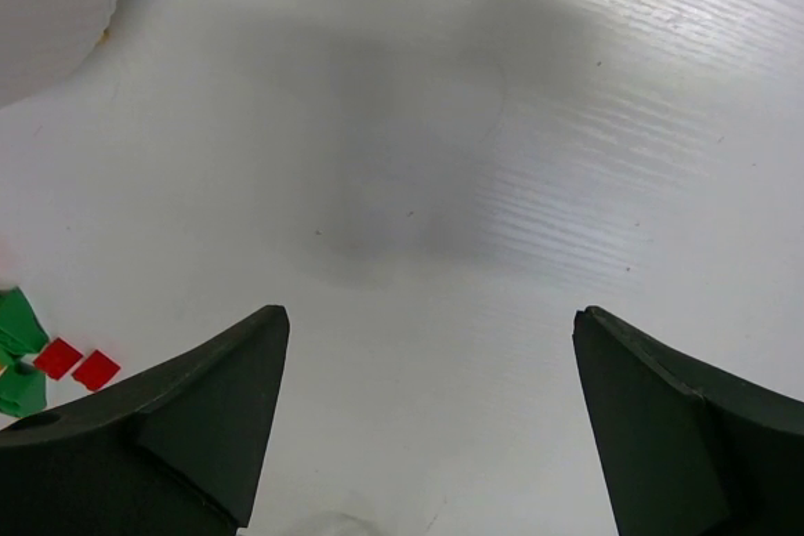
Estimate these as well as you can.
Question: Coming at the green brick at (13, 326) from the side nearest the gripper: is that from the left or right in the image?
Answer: right

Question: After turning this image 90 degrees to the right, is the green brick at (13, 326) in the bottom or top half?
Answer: top

